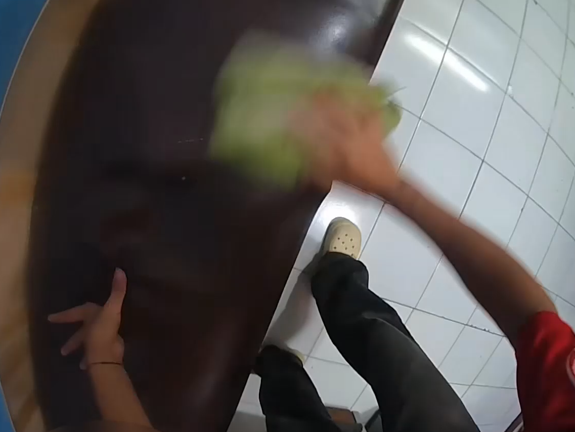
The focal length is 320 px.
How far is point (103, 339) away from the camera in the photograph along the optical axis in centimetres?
31.5

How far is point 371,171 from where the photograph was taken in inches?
14.39

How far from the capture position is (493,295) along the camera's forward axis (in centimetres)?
26.5

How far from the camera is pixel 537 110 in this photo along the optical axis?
0.928 meters

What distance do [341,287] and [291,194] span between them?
53.0 centimetres

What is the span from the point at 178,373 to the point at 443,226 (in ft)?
1.643

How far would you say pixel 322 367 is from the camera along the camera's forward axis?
3.496ft

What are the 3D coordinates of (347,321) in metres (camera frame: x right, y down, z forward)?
(0.150, 0.266, 0.755)

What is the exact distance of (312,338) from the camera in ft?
3.394

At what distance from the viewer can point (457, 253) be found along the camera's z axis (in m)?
0.309

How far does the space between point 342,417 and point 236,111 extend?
1172mm

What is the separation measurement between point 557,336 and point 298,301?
856mm

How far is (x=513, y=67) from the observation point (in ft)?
2.952

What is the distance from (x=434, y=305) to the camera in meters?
1.070

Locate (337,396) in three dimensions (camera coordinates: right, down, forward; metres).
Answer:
(0.196, 0.717, 1.100)

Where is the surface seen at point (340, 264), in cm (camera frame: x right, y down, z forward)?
(15.3, 13.7, 88.9)
